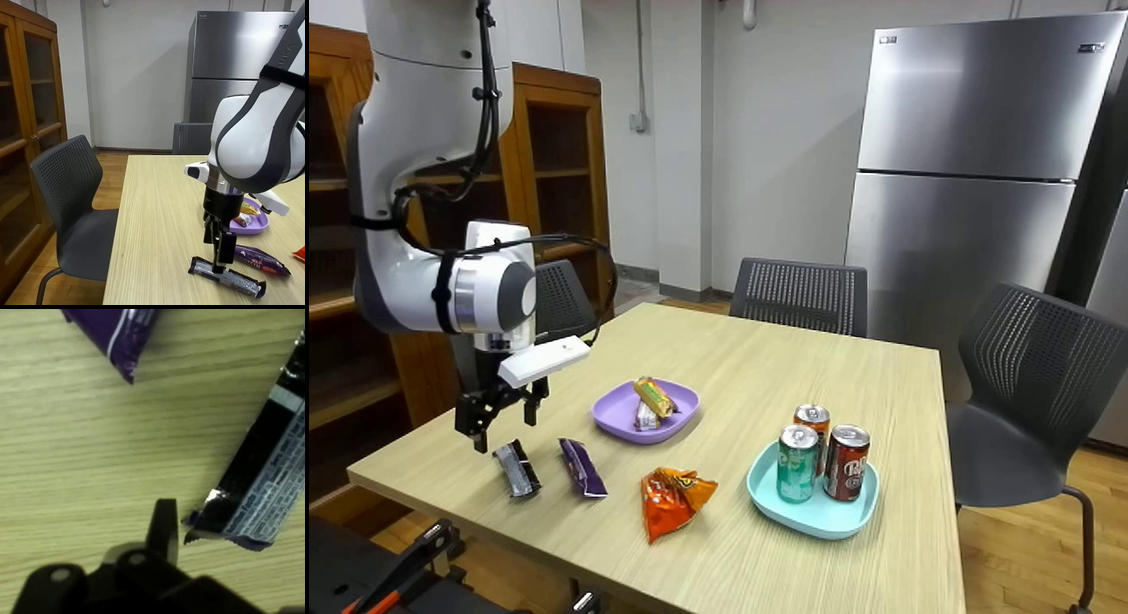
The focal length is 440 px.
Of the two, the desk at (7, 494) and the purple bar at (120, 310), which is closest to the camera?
The purple bar
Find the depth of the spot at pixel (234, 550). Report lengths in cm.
About 22.7 centimetres
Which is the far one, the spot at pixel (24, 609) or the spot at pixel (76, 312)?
The spot at pixel (76, 312)
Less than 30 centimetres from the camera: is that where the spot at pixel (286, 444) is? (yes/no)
Yes
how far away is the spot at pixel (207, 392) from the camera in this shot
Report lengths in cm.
About 19.3 centimetres
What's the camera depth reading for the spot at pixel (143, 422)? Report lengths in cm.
About 20.0 centimetres
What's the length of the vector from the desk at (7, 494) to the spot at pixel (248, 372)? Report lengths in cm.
About 12.6 centimetres
